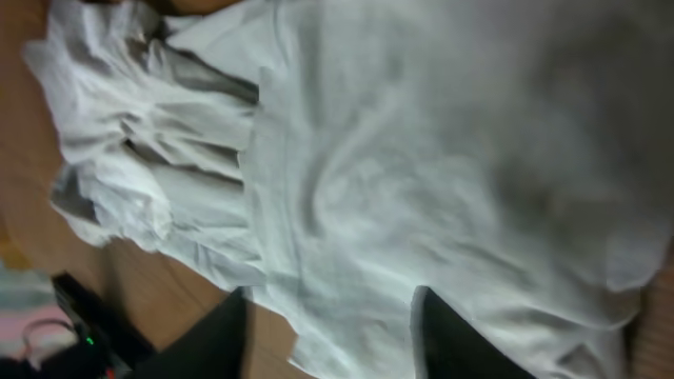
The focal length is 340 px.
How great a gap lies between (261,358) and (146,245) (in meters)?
0.16

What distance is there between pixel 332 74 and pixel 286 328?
0.616 feet

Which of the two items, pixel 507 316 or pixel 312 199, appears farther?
pixel 312 199

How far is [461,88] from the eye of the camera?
120 millimetres

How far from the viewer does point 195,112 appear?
0.732 ft

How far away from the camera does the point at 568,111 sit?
0.10 meters

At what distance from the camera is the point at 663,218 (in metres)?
0.10

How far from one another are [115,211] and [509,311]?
1.143ft

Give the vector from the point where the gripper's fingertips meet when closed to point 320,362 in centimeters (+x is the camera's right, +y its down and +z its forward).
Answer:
(-0.8, 7.3, 11.4)

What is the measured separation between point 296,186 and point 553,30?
0.375ft

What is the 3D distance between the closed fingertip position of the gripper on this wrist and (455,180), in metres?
0.07

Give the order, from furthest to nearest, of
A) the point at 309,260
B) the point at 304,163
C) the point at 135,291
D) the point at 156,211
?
the point at 135,291 → the point at 156,211 → the point at 309,260 → the point at 304,163

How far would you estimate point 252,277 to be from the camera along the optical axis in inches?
9.34

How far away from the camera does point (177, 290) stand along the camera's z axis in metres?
0.34

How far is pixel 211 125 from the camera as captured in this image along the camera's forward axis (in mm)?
217

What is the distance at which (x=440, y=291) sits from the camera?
0.14m

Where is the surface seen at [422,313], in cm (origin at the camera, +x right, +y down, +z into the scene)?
(2.5, 3.5, 9.4)

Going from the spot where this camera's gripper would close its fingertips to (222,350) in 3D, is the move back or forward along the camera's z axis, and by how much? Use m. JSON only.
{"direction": "back", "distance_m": 0.019}

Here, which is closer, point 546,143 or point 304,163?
point 546,143

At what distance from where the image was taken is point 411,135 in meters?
0.14

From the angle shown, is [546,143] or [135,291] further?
[135,291]

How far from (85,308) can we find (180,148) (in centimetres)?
43.4

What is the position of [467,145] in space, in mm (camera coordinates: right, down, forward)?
(47, -15, 121)

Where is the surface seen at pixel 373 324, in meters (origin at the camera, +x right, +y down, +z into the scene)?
(0.020, 0.071, 0.177)

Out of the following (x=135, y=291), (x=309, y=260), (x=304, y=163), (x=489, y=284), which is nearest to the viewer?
(x=489, y=284)

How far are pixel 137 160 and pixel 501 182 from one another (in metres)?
0.28

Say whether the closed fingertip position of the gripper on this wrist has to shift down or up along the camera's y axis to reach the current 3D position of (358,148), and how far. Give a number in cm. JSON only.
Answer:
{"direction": "up", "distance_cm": 5.2}
